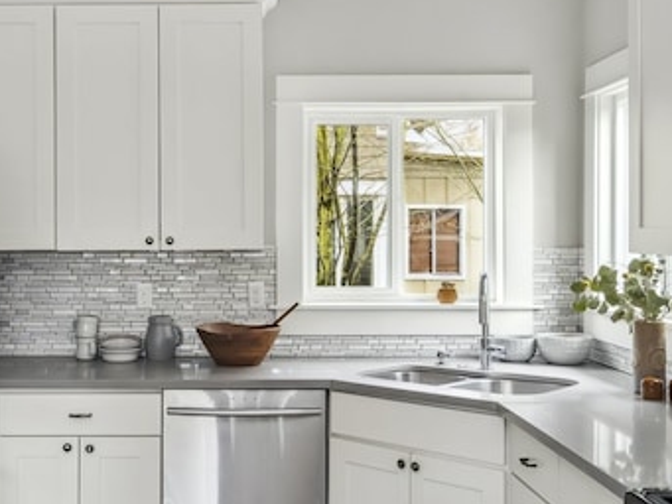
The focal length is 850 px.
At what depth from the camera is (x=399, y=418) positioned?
113 inches

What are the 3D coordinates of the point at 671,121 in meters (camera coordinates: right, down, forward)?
(0.88, -0.34, 2.33)

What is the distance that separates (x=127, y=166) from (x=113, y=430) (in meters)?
1.02

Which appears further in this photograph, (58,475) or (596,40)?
(596,40)

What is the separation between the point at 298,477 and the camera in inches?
120

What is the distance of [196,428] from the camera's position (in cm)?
302

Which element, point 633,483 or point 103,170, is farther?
point 103,170

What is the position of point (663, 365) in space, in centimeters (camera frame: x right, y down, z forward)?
(103, 36, 278)

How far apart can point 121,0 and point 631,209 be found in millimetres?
2029

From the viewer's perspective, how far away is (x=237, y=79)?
332 cm

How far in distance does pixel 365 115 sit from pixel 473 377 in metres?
1.22

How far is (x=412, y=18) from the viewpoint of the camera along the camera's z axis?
369cm

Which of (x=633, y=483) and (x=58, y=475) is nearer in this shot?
(x=633, y=483)

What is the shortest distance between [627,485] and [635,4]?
142 cm

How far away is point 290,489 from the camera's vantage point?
3045 millimetres

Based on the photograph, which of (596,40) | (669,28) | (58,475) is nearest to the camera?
(669,28)

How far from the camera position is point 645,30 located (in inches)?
97.2

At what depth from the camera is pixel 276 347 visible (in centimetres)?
365

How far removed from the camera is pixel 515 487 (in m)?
2.57

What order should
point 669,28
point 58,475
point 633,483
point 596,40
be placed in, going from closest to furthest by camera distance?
1. point 633,483
2. point 669,28
3. point 58,475
4. point 596,40

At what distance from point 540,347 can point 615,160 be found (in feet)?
2.65

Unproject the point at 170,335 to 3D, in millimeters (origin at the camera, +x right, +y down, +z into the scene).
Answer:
(-683, 345, 3462)

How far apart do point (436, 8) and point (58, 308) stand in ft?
6.76
